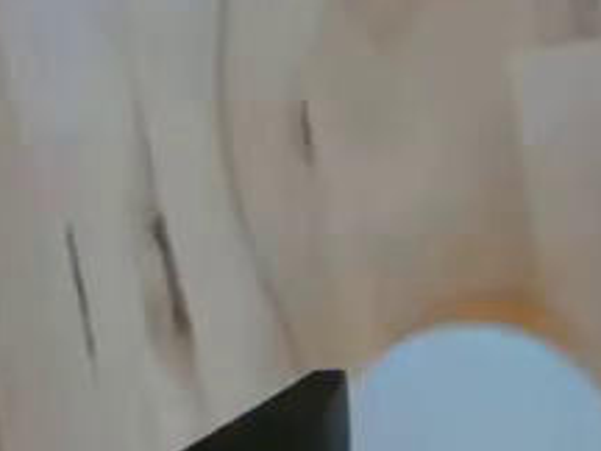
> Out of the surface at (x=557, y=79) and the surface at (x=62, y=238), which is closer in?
the surface at (x=557, y=79)
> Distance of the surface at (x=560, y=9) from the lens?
approx. 0.183 meters
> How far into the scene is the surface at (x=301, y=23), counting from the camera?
approx. 0.197 meters
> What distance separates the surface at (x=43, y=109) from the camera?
approx. 0.213 meters
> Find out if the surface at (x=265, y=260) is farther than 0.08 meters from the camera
yep
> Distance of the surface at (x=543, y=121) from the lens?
approx. 0.184 meters
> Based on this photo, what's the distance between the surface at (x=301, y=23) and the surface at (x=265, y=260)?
approx. 0.051 meters
